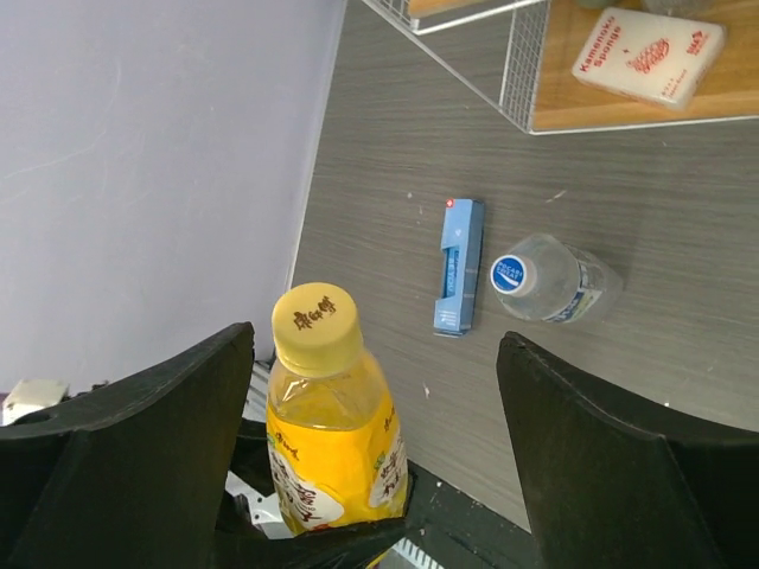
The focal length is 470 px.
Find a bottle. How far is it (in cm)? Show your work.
Pixel: (549, 281)
Edge pixels: (538, 319), (571, 246)
Size in pixels = sqrt((571 - 538)^2 + (319 - 246)^2) = 80 px
Real size: about 6.2 cm
Distance = focal length * real size / size in pixels = 470 * 6.2 / 80 = 36.4 cm
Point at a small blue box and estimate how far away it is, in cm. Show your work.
Pixel: (465, 213)
Edge pixels: (451, 336), (466, 199)
Size in pixels = sqrt((466 - 451)^2 + (336 - 199)^2) = 138 px
Real size: about 16.6 cm
Distance = focal length * real size / size in pixels = 470 * 16.6 / 138 = 56.5 cm
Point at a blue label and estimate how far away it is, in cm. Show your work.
Pixel: (510, 269)
Edge pixels: (496, 286), (521, 261)
Size in pixels = sqrt((521 - 496)^2 + (286 - 261)^2) = 35 px
Real size: about 2.6 cm
Distance = focal length * real size / size in pixels = 470 * 2.6 / 35 = 34.9 cm
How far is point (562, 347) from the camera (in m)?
0.50
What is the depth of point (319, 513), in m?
0.22
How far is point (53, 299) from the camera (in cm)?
62.1
